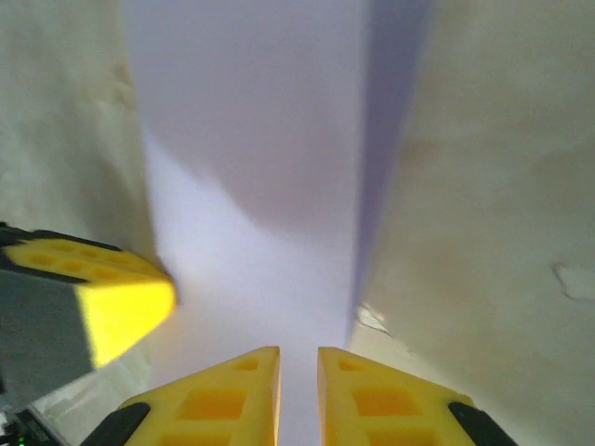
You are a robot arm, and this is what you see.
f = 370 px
The spot at (x=288, y=324) and the spot at (x=516, y=209) differ in depth, and the closer of them is the spot at (x=516, y=209).
In this photo, of the spot at (x=233, y=176) and the spot at (x=85, y=400), the more distant one is the spot at (x=85, y=400).
The spot at (x=557, y=158) is at a depth of 7 cm.
In camera coordinates, the spot at (x=129, y=288) has a depth of 14 cm.
The camera sees the spot at (x=158, y=237) at a depth of 16 cm.
